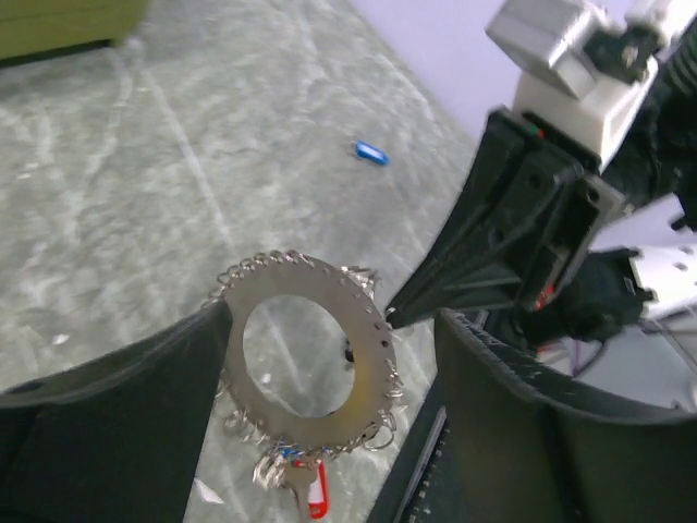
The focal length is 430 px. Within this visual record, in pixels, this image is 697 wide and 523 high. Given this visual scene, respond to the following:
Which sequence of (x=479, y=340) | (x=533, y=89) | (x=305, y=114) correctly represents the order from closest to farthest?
(x=479, y=340) → (x=533, y=89) → (x=305, y=114)

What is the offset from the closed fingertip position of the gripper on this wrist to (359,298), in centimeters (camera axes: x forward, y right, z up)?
(8.6, 1.3, -0.1)

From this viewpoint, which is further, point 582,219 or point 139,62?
point 139,62

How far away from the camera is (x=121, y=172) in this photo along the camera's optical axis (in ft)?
1.106

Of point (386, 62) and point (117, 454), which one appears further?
point (386, 62)

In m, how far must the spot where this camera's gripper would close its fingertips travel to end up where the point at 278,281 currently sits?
0.087

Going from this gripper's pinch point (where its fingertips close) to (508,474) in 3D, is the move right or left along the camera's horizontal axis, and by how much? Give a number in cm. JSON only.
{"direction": "right", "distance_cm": 3.6}

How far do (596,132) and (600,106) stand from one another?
0.012 metres

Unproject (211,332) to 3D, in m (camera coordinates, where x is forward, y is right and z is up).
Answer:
(0.131, -0.041, -0.021)

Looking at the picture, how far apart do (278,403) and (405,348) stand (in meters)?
0.148

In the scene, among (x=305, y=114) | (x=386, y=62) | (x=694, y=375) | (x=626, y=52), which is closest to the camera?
(x=626, y=52)

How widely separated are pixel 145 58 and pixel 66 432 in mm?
419

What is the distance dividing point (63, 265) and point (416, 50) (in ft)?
1.976

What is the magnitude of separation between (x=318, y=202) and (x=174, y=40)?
214mm

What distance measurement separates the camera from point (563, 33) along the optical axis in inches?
6.26

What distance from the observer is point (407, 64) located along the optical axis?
657 mm

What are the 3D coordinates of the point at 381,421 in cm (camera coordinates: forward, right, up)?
(25.3, 2.1, -9.3)

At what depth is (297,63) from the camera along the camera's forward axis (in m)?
0.511

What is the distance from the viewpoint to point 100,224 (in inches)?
12.31

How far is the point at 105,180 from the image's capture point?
12.88 inches

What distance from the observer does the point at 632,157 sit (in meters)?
0.230

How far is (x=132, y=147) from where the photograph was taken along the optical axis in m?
0.350

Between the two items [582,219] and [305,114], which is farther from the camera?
[305,114]

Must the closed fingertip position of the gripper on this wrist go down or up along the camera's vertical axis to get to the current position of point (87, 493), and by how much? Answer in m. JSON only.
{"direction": "down", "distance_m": 0.021}

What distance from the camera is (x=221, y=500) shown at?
28.5cm

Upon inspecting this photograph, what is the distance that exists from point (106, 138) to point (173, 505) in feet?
1.062

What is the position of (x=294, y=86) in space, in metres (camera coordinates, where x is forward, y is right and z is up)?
(0.492, -0.061, 0.206)
